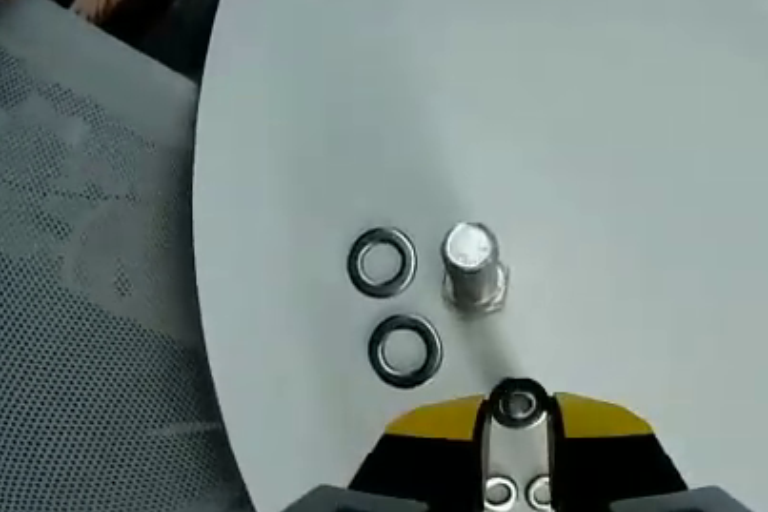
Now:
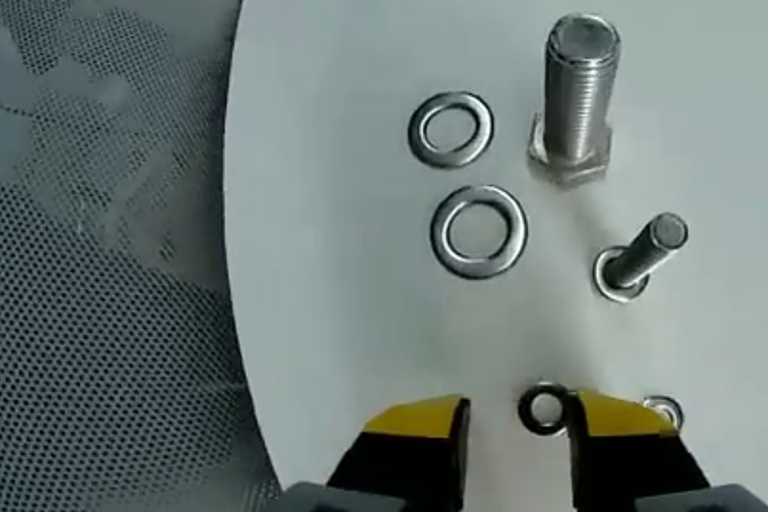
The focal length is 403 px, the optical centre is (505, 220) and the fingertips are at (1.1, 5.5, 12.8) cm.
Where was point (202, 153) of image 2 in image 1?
[167, 227]
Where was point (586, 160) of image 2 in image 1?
[487, 301]
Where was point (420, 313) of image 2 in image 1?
[363, 408]
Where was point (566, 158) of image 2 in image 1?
[471, 300]
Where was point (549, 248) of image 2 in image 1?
[459, 366]
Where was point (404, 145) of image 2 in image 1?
[345, 273]
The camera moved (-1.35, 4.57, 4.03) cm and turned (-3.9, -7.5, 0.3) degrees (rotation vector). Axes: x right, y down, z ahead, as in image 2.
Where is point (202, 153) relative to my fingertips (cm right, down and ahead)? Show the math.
Match in image 1: (167, 227)
Lens distortion: too large to triangulate
Depth ≈ 19.1 cm
Right of the camera ≈ -18.4 cm
Down from the camera ≈ -4.1 cm
Offset = (right, down, depth) - fingertips = (-18.4, -4.1, 19.1) - (1.1, 5.5, 12.8) = (-19.5, -9.6, 6.3) cm
Would closing now pinch that exact spot? no
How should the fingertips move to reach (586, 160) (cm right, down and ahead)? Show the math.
Match in image 1: (487, 301)
Lens distortion: small
With the camera's turn undone = (487, 301) rotated by (3.9, 7.5, -0.3) degrees = (540, 273)
Disparity in y = 273 - 160 = 113 px
Pixels from centre = 273 - 220 = 53 px
Depth = (focal length × move down - pixels from centre × move ahead) / disparity = (403 × 4.57 - 53 × 4.03) / 113 = (1841.71 - 213.59) / 113 = 1628.12 / 113 = 14.4 cm
Right of the camera = (x - centre x) × depth / focal length = (586 - 505) × 14.4 / 403 = 2.9 cm
Down from the camera = (y - centre y) × depth / focal length = (160 - 220) × 14.4 / 403 = -2.1 cm
Offset = (right, down, depth) - fingertips = (2.9, -2.1, 14.4) - (1.1, 5.5, 12.8) = (1.8, -7.6, 1.6) cm
Would closing now pinch that exact spot? no
